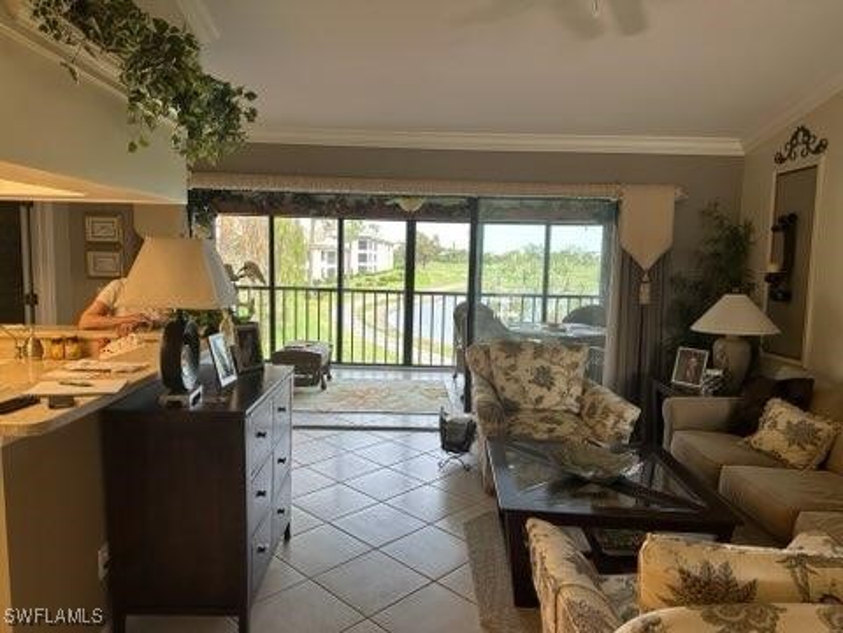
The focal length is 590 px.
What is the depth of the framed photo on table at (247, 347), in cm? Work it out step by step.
Edge pixels: (245, 321), (250, 371)
Physical size ~ 23.3 cm
Apparent size = sqrt((250 - 245)**2 + (371 - 321)**2) = 50 px
Depth = focal length * physical size / apparent size = 590 * 23.3 / 50 = 274.9 cm
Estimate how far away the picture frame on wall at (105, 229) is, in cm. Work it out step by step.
Edge pixels: (84, 229), (122, 229)
Physical size ~ 32.4 cm
Apparent size = 122 - 84 = 38 px
Depth = focal length * physical size / apparent size = 590 * 32.4 / 38 = 503.1 cm
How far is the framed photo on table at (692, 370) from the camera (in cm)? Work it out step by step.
Edge pixels: (693, 347), (685, 387)
Physical size ~ 29.3 cm
Apparent size = sqrt((693 - 685)**2 + (387 - 347)**2) = 41 px
Depth = focal length * physical size / apparent size = 590 * 29.3 / 41 = 421.6 cm
